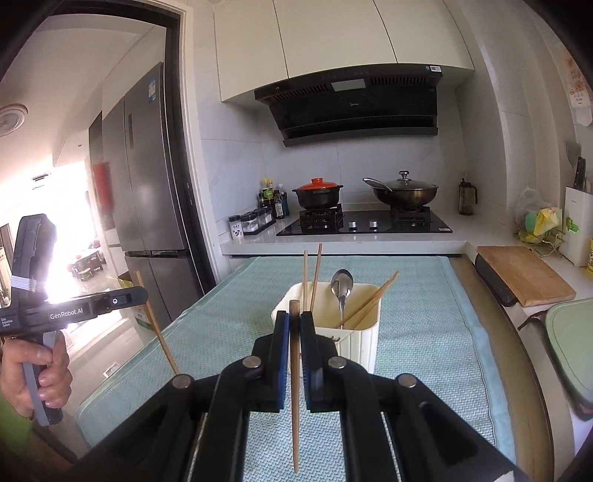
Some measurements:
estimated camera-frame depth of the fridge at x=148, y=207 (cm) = 105
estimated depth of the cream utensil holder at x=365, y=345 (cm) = 28
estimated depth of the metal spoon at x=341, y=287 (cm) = 39
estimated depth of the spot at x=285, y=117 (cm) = 106
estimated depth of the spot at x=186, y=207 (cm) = 92
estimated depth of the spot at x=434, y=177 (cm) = 105
